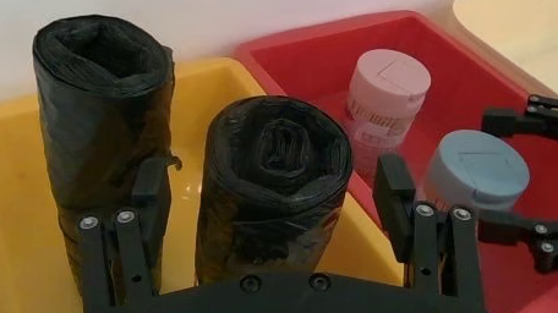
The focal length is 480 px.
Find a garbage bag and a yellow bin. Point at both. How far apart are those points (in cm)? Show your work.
Garbage bag: at (277, 171), depth ≈ 13.7 cm
Yellow bin: at (18, 285), depth ≈ 27.8 cm
Offset in the image plane ≈ 16.4 cm
Depth offset = 27.8 − 13.7 = 14.1 cm
Straight-line distance = √(offset in the image plane² + depth offset²) = √(16.4² + 14.1²) = 21.6 cm
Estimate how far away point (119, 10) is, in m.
0.293
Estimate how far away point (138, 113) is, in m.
0.166
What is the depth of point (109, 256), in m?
0.141
